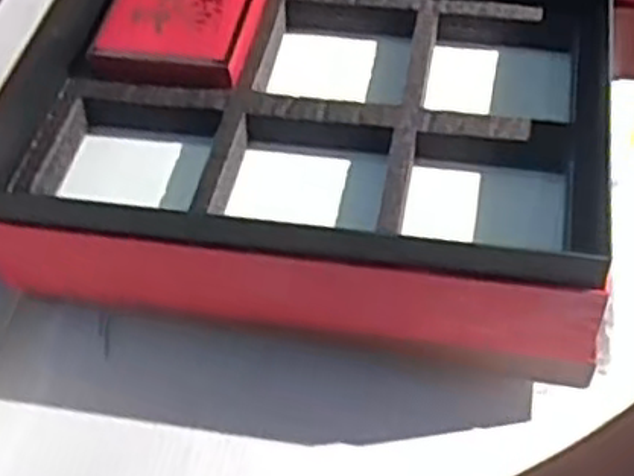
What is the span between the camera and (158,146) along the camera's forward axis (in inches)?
23.92

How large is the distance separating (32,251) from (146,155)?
0.115 m

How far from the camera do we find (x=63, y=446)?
55.6 centimetres

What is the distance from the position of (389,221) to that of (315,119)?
8.3 centimetres

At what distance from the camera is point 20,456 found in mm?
555

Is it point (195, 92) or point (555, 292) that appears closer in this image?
point (555, 292)

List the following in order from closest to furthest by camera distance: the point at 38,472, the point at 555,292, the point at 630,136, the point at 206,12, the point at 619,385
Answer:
the point at 555,292, the point at 38,472, the point at 206,12, the point at 630,136, the point at 619,385

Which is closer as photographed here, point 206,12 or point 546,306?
point 546,306

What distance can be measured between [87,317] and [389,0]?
0.973 feet

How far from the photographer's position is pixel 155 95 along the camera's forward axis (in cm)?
59.2

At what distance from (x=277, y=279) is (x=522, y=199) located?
0.178 m

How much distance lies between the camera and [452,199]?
586 mm

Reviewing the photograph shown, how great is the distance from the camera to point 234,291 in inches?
20.39

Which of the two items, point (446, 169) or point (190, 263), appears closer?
point (190, 263)

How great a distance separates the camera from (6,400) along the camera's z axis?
0.581 meters

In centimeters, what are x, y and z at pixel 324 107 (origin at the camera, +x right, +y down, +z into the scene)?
(0.5, -8.3, 57.8)

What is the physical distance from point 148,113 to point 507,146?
23.1 cm

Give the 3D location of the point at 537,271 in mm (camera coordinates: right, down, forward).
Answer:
(111, 17, 457)

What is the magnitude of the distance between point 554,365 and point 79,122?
33.5cm

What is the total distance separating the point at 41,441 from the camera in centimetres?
55.9

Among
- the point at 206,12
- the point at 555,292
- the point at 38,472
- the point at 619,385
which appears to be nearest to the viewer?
the point at 555,292

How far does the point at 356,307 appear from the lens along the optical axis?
50.6 cm

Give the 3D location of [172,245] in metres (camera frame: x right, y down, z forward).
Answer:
(-0.078, 0.004, 0.499)
